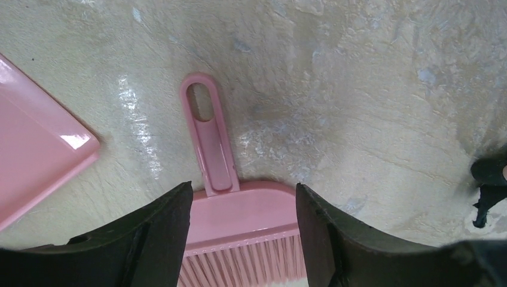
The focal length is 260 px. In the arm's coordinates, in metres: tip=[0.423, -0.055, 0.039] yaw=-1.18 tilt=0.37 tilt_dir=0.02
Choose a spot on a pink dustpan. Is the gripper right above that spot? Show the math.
Pink dustpan: at (48, 144)
Going straight down, the gripper lands at: (239, 162)
Error right in the image ≈ -0.113 m
Error up in the image ≈ 0.020 m
Image right, in the arm's axes = (cos(yaw), sin(yaw)) = (cos(-1.18), sin(-1.18)) = (0.381, -0.925)
Image up, in the arm's axes = (-sin(yaw), cos(yaw)) = (0.925, 0.381)
Move = error right × image right + error up × image up = -0.113 × (0.381, -0.925) + 0.020 × (0.925, 0.381) = (-0.025, 0.112) m
New position = tip + move = (0.423, -0.055) + (-0.025, 0.112) = (0.398, 0.057) m
Distance to move = √((-0.025)² + 0.112²) = 0.115 m
Lined up (within 0.02 m)? 0.115 ≥ 0.02, so no
